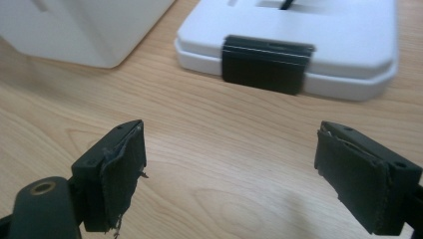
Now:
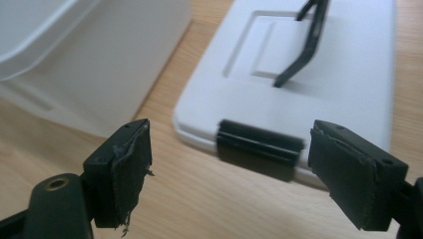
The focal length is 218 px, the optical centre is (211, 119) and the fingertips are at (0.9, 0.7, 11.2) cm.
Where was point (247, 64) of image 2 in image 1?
out of view
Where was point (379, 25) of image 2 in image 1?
out of view
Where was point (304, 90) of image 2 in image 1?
[310, 10]
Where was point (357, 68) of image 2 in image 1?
out of view
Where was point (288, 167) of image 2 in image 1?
[298, 74]
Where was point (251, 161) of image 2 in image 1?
[259, 75]
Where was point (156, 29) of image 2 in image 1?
out of view
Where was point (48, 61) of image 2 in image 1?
out of view
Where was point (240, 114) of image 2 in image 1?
[247, 30]
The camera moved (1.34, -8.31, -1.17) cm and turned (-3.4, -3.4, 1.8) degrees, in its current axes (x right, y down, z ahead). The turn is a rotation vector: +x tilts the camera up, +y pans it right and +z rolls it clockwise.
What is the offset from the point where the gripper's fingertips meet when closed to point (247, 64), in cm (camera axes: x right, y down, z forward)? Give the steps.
Match in image 1: out of view, so can't triangulate
Depth ≈ 22.5 cm
Right of the camera = (x - centre x) * depth / focal length = (247 - 211) * 22.5 / 218 = 3.7 cm
Down from the camera = (y - centre y) * depth / focal length = (64 - 119) * 22.5 / 218 = -5.7 cm
From the fingertips = (right, down, depth) - fingertips = (3.7, -5.7, 22.5) - (0.9, 0.7, 11.2) = (2.8, -6.4, 11.3) cm
Between the fingers? no
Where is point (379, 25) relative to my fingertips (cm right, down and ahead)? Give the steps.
Match in image 1: out of view, so can't triangulate
Depth ≈ 20.6 cm
Right of the camera ≈ 16.1 cm
Down from the camera ≈ -9.0 cm
From the fingertips = (right, down, depth) - fingertips = (16.1, -9.0, 20.6) - (0.9, 0.7, 11.2) = (15.2, -9.7, 9.4) cm
Between the fingers? no
